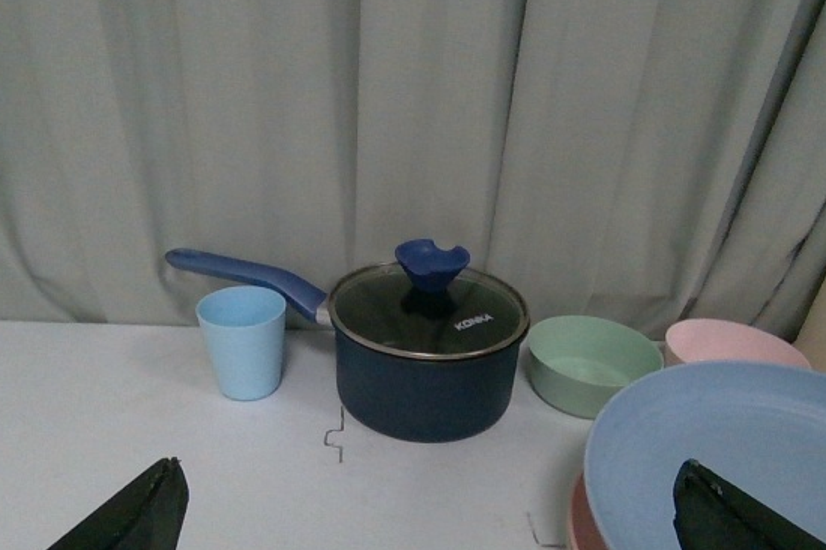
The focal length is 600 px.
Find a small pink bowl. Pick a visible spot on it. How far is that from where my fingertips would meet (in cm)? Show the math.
Where the fingertips would meet: pixel (415, 464), depth ≈ 10.2 cm
Small pink bowl: pixel (696, 340), depth ≈ 60.1 cm
Forward = object depth − fingertip depth = 60.1 − 10.2 = 49.9 cm
Right of the fingertips ≈ 32.8 cm
Down from the fingertips ≈ -1.9 cm
Total distance = √(forward² + right² + down²) = √(49.9² + 32.8² + (-1.9)²) = 59.7 cm
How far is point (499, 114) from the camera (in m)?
0.499
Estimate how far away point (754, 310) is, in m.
0.612
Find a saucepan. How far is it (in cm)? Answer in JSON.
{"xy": [458, 373], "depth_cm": 45.7}
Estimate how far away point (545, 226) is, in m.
0.554
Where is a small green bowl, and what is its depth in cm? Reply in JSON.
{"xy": [581, 358], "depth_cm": 60.1}
